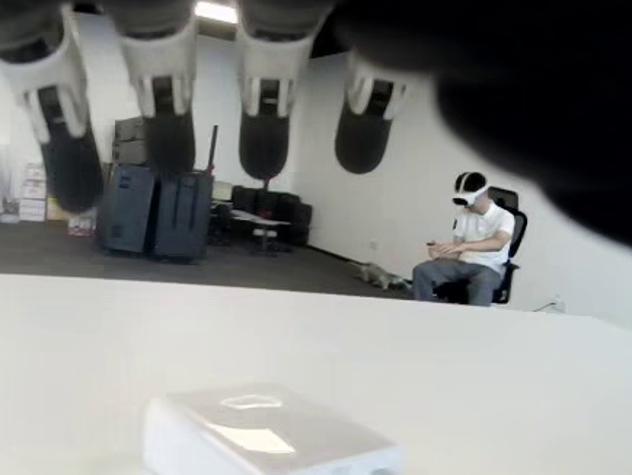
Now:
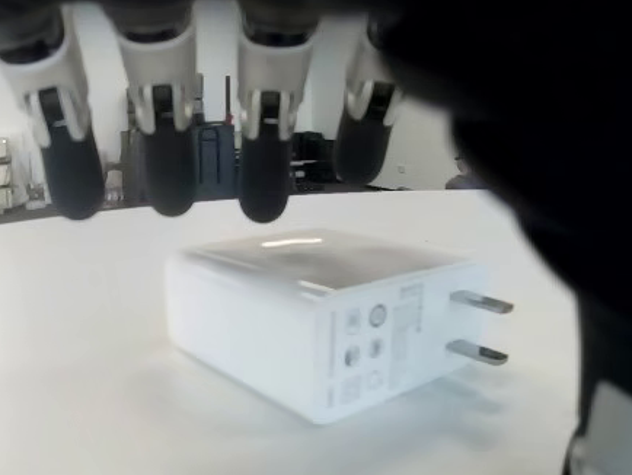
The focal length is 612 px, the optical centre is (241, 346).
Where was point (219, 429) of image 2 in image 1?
out of view
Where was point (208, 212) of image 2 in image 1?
[179, 299]
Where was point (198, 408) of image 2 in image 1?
out of view
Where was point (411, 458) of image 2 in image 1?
out of view
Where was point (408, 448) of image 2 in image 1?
out of view
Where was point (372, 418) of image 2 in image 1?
out of view
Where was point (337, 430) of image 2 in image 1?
out of view
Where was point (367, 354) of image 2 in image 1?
out of view
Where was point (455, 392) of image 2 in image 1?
out of view
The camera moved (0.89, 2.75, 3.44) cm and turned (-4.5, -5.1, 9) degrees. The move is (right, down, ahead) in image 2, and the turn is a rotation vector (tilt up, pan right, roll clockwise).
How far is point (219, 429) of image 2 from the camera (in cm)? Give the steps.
In image 1: out of view, so can't triangulate
Estimated depth ≈ 12.8 cm
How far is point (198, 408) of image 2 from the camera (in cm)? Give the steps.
In image 1: out of view, so can't triangulate
Estimated depth ≈ 13.8 cm
